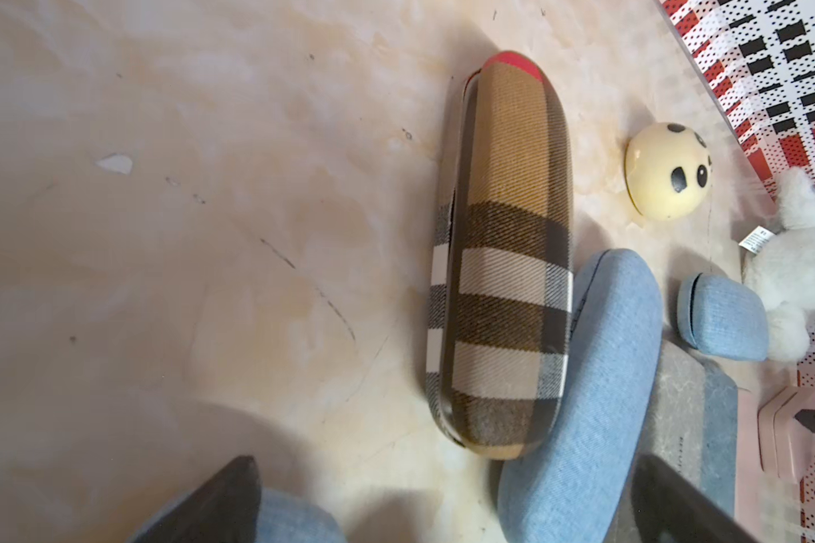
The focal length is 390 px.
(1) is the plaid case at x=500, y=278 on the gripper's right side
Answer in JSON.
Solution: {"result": true}
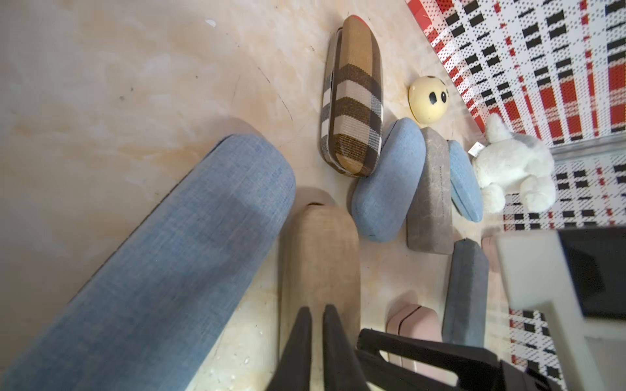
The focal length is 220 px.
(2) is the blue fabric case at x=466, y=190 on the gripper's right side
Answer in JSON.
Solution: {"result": true}
